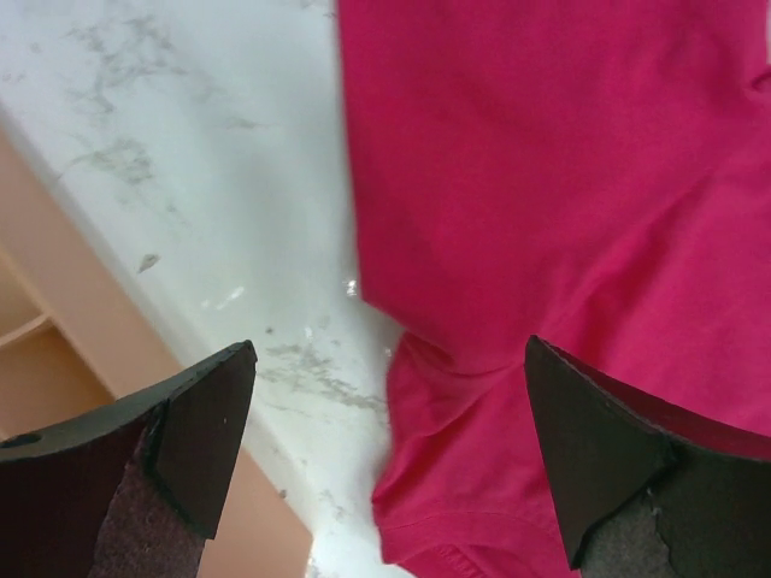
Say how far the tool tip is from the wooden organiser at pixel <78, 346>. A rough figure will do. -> Around 0.12 m
